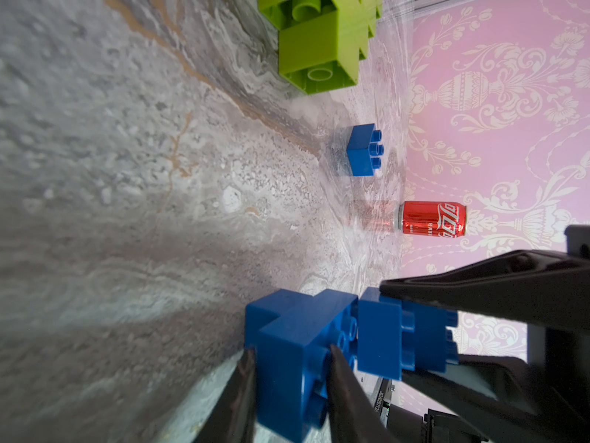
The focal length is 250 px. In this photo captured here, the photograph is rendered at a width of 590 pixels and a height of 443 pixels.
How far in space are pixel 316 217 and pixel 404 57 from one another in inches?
17.85

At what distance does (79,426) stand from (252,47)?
0.430 feet

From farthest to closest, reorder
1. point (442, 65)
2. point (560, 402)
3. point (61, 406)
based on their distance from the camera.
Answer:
point (442, 65), point (560, 402), point (61, 406)

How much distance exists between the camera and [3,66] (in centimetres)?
4.7

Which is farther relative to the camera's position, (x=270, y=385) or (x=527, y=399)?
(x=527, y=399)

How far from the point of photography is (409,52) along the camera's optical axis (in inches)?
20.64

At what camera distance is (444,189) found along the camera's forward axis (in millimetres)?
611

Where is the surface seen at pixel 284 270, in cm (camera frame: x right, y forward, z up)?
(-0.6, 14.1, -2.6)

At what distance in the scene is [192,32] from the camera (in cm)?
8.1

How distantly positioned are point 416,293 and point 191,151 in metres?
0.113

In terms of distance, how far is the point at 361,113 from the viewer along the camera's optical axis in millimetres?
252

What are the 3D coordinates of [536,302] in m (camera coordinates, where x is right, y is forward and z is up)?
(0.089, 0.092, -0.028)

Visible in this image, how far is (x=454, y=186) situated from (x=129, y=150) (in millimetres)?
687

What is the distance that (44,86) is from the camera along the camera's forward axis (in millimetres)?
52

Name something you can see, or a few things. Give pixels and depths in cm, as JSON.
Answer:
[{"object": "square blue lego brick", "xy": [401, 337], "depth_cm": 11.3}, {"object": "red soda can", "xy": [432, 224], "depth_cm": 48.2}]

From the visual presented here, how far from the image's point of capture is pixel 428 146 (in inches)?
24.34

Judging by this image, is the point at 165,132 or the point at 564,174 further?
the point at 564,174

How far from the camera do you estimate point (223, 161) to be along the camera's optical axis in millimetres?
97
